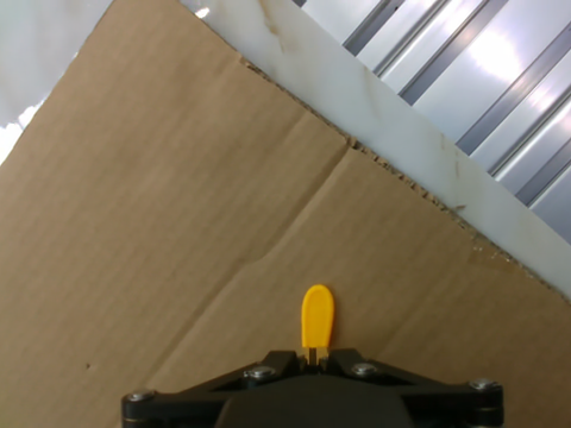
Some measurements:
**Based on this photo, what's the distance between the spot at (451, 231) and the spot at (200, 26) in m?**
0.173

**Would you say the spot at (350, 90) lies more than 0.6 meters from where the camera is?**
no

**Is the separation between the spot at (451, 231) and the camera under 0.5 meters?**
yes

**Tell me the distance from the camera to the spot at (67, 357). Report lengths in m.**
0.318

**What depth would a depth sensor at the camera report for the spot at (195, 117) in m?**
0.296

